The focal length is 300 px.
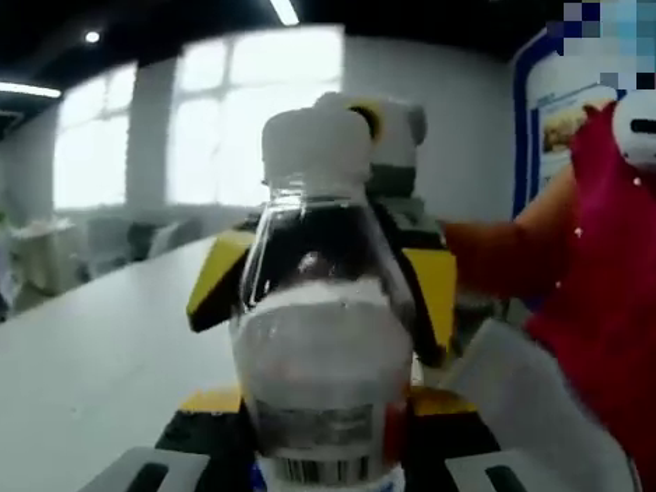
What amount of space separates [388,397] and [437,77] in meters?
2.826

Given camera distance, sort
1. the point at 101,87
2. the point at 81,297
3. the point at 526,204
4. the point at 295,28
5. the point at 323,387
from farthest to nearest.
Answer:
the point at 101,87 → the point at 295,28 → the point at 526,204 → the point at 81,297 → the point at 323,387

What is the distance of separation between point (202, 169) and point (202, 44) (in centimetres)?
142.0

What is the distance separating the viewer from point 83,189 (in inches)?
110.97

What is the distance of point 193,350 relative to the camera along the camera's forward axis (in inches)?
23.39

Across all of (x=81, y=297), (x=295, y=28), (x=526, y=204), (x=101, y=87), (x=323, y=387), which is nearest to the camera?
(x=323, y=387)

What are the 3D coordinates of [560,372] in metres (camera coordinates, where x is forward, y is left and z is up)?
(0.265, -0.297, -0.155)

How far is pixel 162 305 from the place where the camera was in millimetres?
813

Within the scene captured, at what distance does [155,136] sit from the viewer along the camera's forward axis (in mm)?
2619

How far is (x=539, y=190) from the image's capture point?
189.1 centimetres

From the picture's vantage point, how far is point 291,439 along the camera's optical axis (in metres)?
0.072

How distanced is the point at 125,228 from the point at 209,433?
2770 mm

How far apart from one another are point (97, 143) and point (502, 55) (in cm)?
460.8

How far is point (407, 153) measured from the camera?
0.563 feet

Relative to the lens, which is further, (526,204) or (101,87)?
(101,87)

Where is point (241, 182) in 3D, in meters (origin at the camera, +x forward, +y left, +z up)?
(2.649, 0.804, 0.599)

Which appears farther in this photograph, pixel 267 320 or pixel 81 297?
pixel 81 297

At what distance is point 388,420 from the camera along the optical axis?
2.93 inches

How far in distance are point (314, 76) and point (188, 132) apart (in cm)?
134.6

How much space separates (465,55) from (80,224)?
12.601 feet

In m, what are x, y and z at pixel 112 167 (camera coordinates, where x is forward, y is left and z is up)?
(2.733, 2.518, 0.969)

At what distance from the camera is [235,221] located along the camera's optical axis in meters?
2.705

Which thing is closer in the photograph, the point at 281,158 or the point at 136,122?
the point at 281,158
